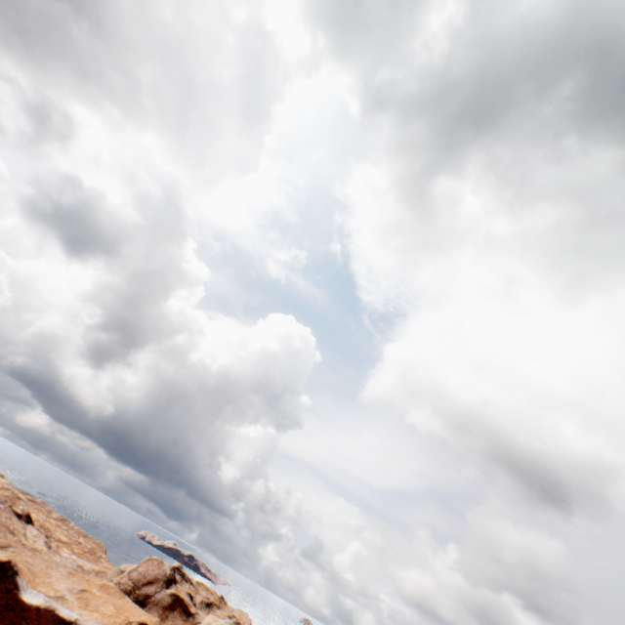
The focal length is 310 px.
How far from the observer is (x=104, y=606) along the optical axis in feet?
79.0

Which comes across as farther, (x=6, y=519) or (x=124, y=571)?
(x=124, y=571)

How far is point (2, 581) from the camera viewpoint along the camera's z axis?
755 inches

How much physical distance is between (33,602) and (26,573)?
2502 millimetres

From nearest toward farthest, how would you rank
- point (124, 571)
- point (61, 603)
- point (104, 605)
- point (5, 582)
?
point (5, 582) < point (61, 603) < point (104, 605) < point (124, 571)

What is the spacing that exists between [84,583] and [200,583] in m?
38.1

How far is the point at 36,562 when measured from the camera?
2584 cm

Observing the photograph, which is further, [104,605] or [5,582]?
[104,605]

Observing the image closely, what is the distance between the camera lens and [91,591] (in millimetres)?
25156

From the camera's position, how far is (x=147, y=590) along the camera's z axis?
1501 inches

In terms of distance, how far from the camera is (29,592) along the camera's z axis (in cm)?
1978

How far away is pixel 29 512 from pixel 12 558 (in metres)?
15.4

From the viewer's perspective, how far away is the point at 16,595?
19141 mm

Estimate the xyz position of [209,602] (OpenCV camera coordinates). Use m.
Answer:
(-16.82, 47.28, 51.03)

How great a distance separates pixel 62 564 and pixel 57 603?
869 cm

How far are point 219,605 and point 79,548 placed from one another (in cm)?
2446

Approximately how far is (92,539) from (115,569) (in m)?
13.2

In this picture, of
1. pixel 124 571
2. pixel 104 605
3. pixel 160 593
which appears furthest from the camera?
pixel 124 571

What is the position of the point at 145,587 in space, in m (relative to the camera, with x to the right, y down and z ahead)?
(-20.46, 33.79, 38.41)

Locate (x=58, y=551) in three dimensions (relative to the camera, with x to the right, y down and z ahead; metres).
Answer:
(-25.48, 23.91, 31.30)

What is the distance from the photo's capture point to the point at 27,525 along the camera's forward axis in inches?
1182

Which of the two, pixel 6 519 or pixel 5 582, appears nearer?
pixel 5 582

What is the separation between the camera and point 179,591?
131 ft
